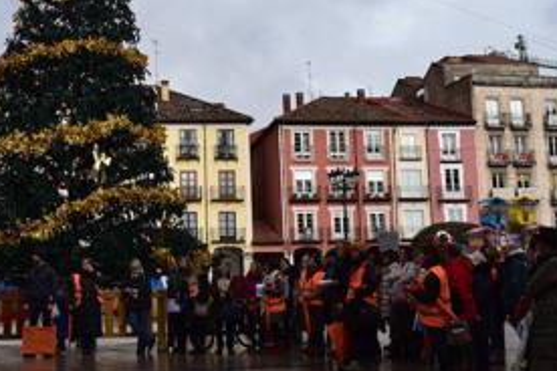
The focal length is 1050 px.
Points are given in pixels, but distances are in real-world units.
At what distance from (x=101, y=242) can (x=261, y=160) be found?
2208 inches

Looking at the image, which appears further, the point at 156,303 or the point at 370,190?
the point at 370,190

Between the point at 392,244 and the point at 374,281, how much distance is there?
4.45 meters

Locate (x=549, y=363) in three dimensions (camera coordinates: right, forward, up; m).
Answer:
(2.17, 9.02, -1.43)

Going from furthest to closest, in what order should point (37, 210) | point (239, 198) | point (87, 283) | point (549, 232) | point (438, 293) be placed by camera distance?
point (239, 198) > point (37, 210) > point (87, 283) > point (438, 293) > point (549, 232)

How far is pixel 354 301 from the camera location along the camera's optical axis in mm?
14594

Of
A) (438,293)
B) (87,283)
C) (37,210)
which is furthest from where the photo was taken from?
(37,210)

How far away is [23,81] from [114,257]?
14.7ft

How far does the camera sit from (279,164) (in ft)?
236

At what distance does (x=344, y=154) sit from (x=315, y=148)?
77.1 inches

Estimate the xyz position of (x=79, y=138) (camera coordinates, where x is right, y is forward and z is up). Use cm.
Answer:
(-404, 2115, 95)

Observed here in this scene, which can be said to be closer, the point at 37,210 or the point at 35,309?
the point at 35,309

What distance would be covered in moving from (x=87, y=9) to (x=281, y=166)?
48825mm

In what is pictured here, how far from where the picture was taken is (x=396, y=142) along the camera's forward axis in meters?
74.1

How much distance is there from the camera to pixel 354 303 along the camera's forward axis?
48.0ft

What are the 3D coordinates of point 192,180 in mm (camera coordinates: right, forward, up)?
(-5644, 69384, 317)

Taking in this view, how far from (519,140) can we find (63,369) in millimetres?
65865

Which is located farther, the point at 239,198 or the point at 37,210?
the point at 239,198

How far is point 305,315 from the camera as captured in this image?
1798cm

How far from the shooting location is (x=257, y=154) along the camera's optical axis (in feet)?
258

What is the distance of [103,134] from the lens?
2121 cm

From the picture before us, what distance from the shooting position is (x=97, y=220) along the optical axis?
21.6 meters

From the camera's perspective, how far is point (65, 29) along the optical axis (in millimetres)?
22951
